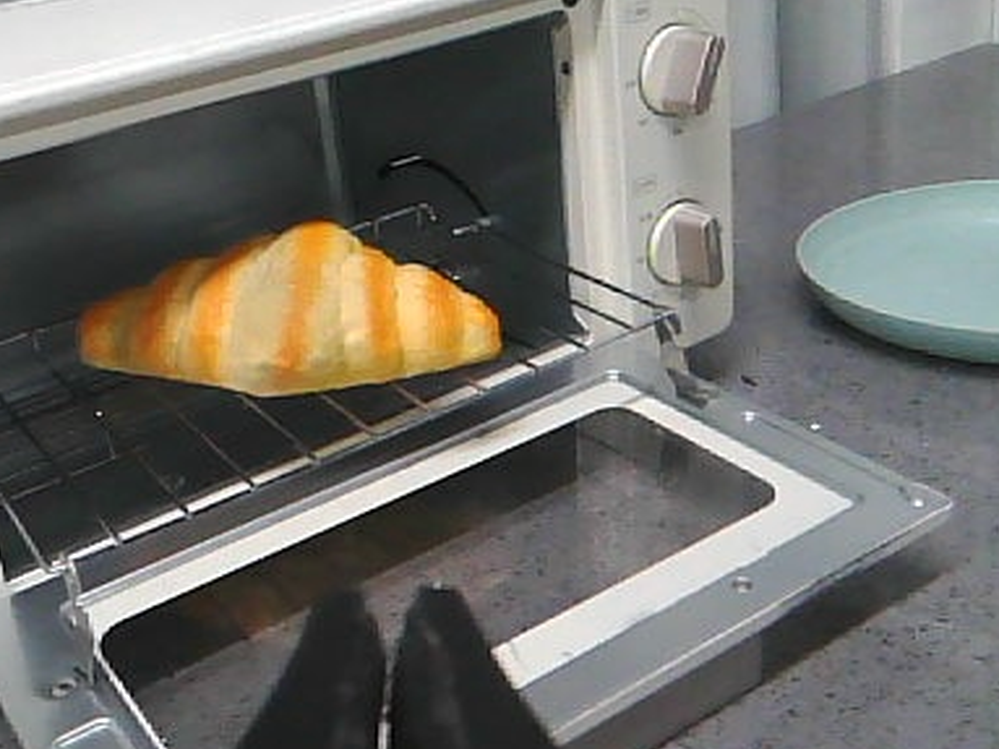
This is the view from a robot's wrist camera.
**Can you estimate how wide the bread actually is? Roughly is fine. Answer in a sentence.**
In reality, the bread is 0.06 meters wide.

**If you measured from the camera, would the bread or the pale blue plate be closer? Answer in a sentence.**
Checking the bread against the pale blue plate, the one with less depth is the bread.

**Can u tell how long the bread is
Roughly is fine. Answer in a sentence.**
A ruler laid along the bread would read about 0.14 meters.

